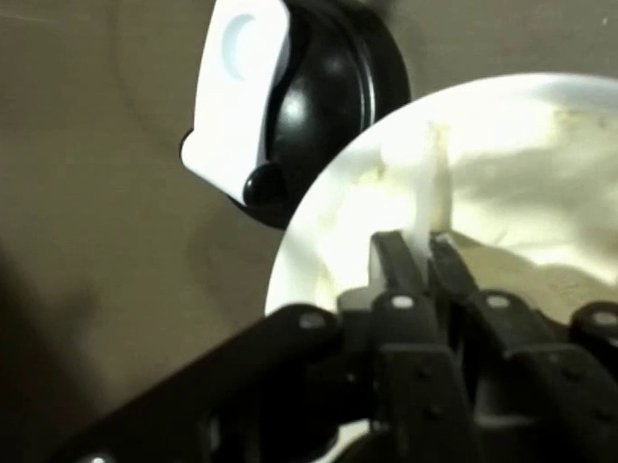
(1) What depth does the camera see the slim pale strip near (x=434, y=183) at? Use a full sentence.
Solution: The camera is separated from the slim pale strip near (x=434, y=183) by 186 mm.
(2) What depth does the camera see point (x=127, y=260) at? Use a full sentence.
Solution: The camera is separated from point (x=127, y=260) by 365 mm.
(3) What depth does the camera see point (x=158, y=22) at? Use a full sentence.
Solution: The camera is separated from point (x=158, y=22) by 319 mm.
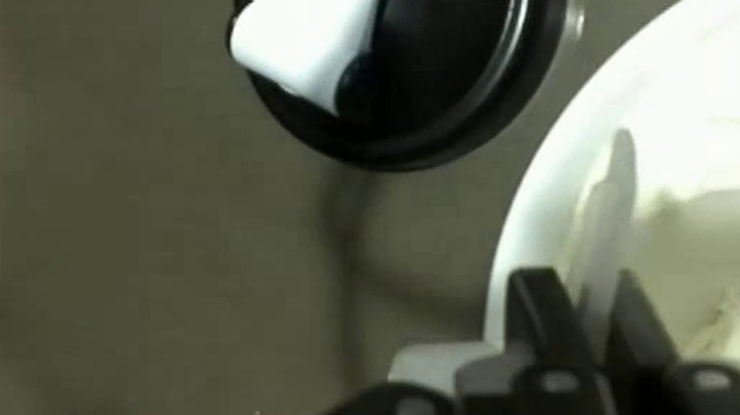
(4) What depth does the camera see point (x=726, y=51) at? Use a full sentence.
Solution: The camera is separated from point (x=726, y=51) by 237 mm.
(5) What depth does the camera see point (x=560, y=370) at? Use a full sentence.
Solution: The camera is separated from point (x=560, y=370) by 129 mm.
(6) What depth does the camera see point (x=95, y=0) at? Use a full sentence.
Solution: The camera is separated from point (x=95, y=0) by 354 mm.
